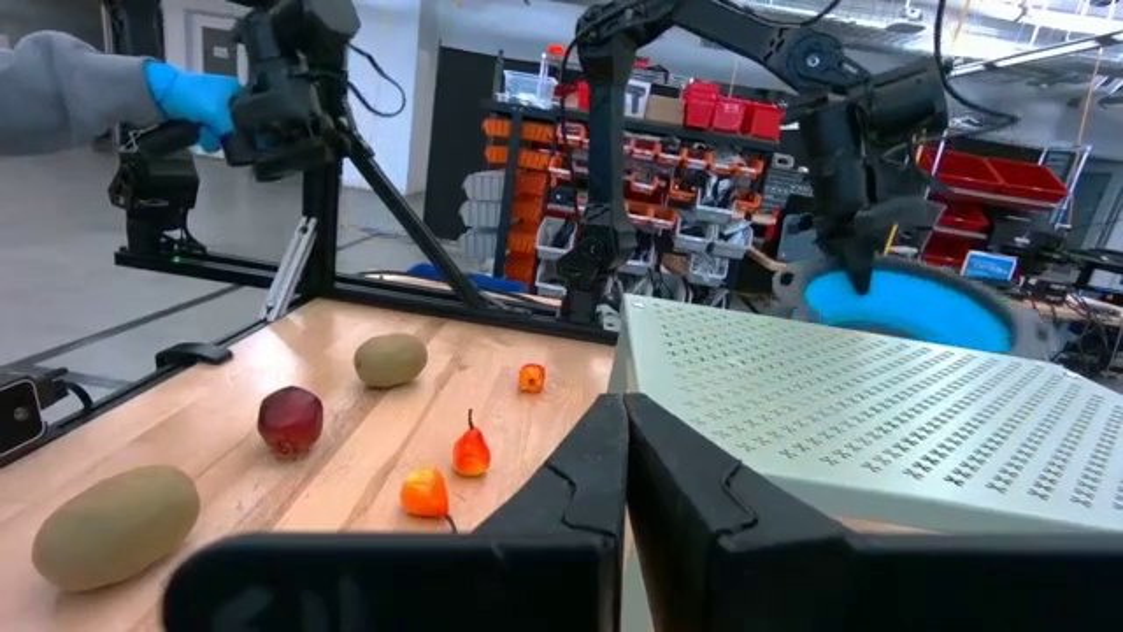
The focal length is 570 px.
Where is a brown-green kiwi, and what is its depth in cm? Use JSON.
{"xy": [123, 524], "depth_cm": 28.2}
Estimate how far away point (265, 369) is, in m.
0.545
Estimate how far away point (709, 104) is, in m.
2.248
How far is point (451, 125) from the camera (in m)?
4.274
